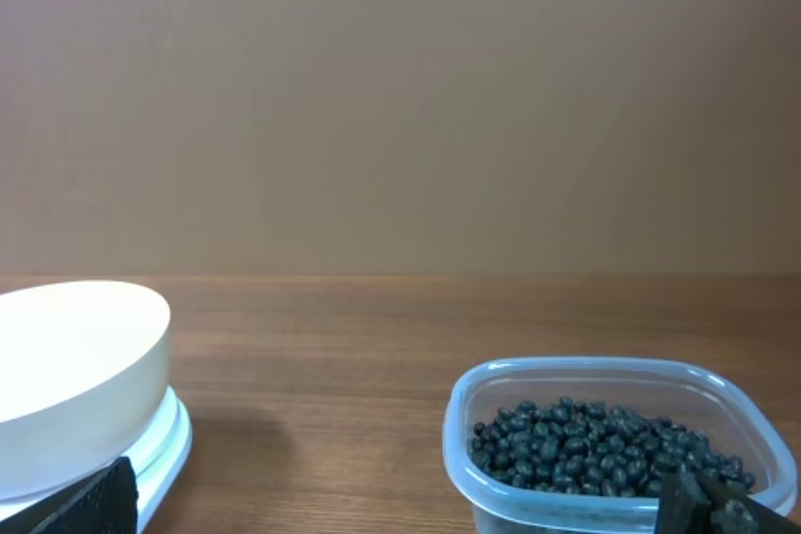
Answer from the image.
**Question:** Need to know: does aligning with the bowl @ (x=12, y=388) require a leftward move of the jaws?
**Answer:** Yes.

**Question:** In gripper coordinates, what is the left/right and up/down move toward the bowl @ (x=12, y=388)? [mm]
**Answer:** The gripper should go 267 mm left and 142 mm down.

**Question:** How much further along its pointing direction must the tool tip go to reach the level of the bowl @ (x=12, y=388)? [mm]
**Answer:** 238 mm in the pointing direction.

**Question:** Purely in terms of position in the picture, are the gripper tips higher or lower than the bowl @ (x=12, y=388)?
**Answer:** The gripper tips are lower in the picture.

